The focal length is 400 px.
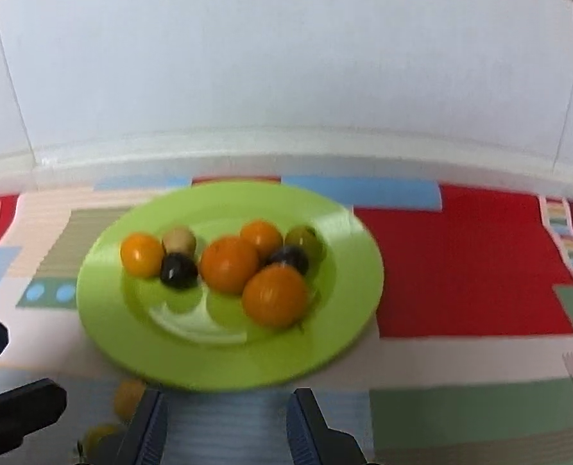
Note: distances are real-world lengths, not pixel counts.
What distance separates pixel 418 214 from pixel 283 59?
0.184 metres

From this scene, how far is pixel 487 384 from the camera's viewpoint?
21.5 cm

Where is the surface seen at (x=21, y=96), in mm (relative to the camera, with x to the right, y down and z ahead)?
(-270, -158, 333)

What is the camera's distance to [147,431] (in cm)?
9.0

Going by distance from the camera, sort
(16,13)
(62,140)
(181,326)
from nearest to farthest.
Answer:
1. (181,326)
2. (16,13)
3. (62,140)

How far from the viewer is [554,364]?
225 mm

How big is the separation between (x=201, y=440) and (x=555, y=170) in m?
0.447

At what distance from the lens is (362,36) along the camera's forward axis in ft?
1.044

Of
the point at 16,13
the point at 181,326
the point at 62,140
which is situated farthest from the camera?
the point at 62,140

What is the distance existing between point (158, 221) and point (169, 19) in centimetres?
18.5

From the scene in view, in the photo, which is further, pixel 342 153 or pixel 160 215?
pixel 342 153

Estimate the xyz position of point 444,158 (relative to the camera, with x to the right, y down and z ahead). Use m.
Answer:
(0.159, -0.077, 0.371)

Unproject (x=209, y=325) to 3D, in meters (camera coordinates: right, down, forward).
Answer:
(-0.049, 0.060, 0.245)

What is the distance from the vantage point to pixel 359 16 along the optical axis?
30.7cm

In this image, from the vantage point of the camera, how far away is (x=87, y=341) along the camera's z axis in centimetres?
23.5

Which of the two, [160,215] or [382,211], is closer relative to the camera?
[160,215]

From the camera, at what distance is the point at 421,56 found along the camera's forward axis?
32.6 centimetres

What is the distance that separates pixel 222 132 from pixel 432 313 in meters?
0.250

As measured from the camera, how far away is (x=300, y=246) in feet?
0.899

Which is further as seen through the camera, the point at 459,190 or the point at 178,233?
the point at 459,190

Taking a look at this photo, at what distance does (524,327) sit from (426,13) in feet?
0.889

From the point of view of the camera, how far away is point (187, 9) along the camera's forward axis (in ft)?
0.989

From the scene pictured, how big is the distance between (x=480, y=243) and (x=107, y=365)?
1.045 ft
